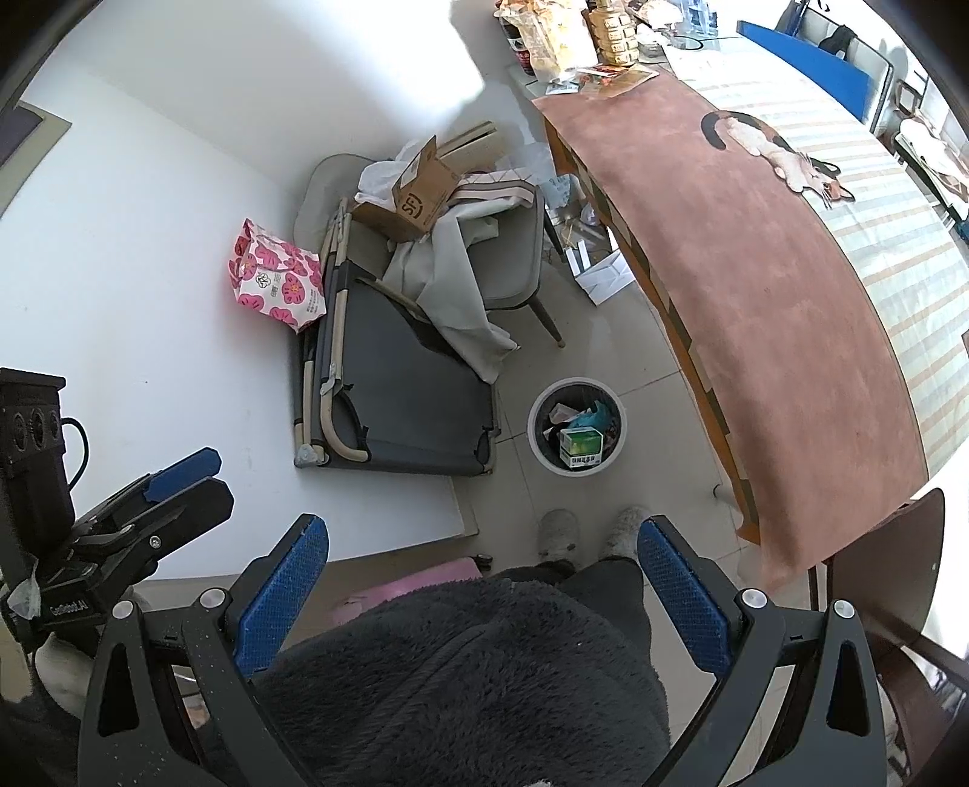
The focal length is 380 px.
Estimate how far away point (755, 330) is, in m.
0.361
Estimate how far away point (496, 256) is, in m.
0.869
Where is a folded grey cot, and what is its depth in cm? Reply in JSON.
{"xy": [394, 388], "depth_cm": 81.1}
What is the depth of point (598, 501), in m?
1.069
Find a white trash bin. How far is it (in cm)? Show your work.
Pixel: (539, 451)
Endpoints: (577, 377), (577, 477)
Apparent size = 477 - 377 = 100 px
True size ≈ 24.8 cm
Distance = focal length · true size / apparent size = 380 · 24.8 / 100 = 94.2 cm
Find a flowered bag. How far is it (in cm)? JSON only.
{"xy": [276, 285], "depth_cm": 57.2}
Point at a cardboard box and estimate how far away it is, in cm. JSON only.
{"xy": [424, 188], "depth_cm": 73.8}
